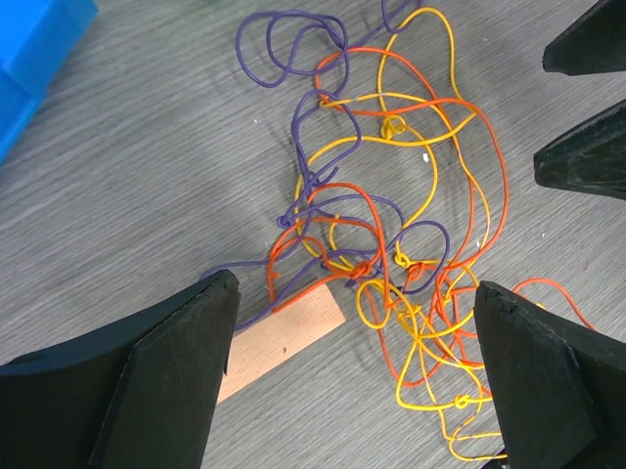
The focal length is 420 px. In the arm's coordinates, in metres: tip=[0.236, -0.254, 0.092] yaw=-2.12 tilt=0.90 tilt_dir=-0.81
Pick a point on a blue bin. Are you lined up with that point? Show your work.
Blue bin: pixel (14, 36)
Going straight down, the gripper lands at: (310, 267)
Offset right in the picture ≈ -0.108 m
Offset up in the picture ≈ 0.083 m
Picture right, in the arm's axes = (cos(yaw), sin(yaw)) = (cos(-2.12), sin(-2.12)) = (-0.522, -0.853)
Picture up, in the arm's axes = (-sin(yaw), cos(yaw)) = (0.853, -0.522)
Move = offset right × picture right + offset up × picture up = -0.108 × (-0.522, -0.853) + 0.083 × (0.853, -0.522) = (0.127, 0.049) m
New position = tip + move = (0.236, -0.254) + (0.127, 0.049) = (0.363, -0.205) m
Length of the move = √(0.127² + 0.049²) = 0.136 m
Lined up (within 0.02 m)? 0.136 ≥ 0.02, so no
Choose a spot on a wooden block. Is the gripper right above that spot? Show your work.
Wooden block: pixel (267, 344)
Going straight down, the gripper lands at: (310, 267)
Offset right in the picture ≈ -0.023 m
Offset up in the picture ≈ -0.037 m
Picture right, in the arm's axes = (cos(yaw), sin(yaw)) = (cos(-2.12), sin(-2.12)) = (-0.522, -0.853)
Picture up, in the arm's axes = (-sin(yaw), cos(yaw)) = (0.853, -0.522)
Move = offset right × picture right + offset up × picture up = -0.023 × (-0.522, -0.853) + (-0.037) × (0.853, -0.522) = (-0.020, 0.039) m
New position = tip + move = (0.236, -0.254) + (-0.020, 0.039) = (0.216, -0.215) m
Length of the move = √((-0.020)² + 0.039²) = 0.044 m
Lined up (within 0.02 m)? 0.044 ≥ 0.02, so no
